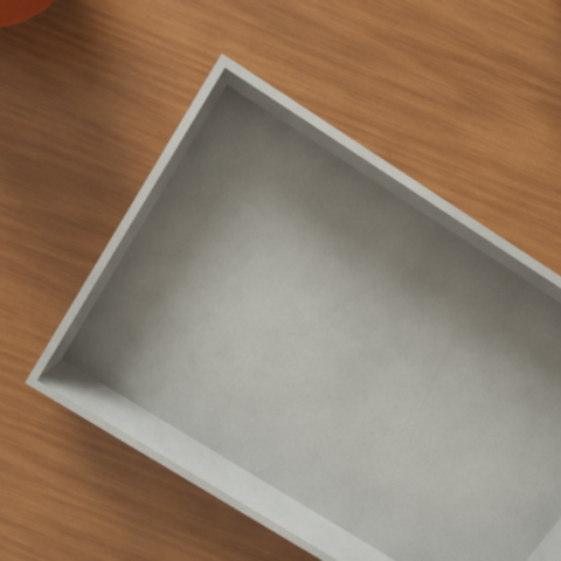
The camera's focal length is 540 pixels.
Q: The tray seen at (357, 348) — how far ahead of the fingertips along the approach axis?
a. 0.106 m
b. 0.014 m
c. 0.055 m
d. 0.028 m
A: a.
Q: Does the hand's line of travel pass the tray seen at (357, 348) at a distance of 0.02 m or less?
a. Yes
b. No
A: b.
Q: Find the gripper displacement, left-right and up-down in the camera view, that aligns it with point (454, 226).
a. 0.069 m to the right; 0.033 m down
b. 0.069 m to the right; 0.033 m up
c. 0.069 m to the left; 0.033 m up
d. 0.069 m to the left; 0.033 m down
A: b.
Q: Which direction and how far sideways to align the fingertips with point (448, 401)?
a. 0.075 m to the left
b. 0.075 m to the right
A: b.
Q: how far to point (2, 401) from the fingertips
a. 0.073 m
b. 0.037 m
c. 0.143 m
A: c.
Q: Along the line the hand is pointing, how far ahead of the fingertips does point (448, 401) lie?
a. 0.106 m
b. 1.032 m
c. 0.483 m
d. 0.226 m
A: a.
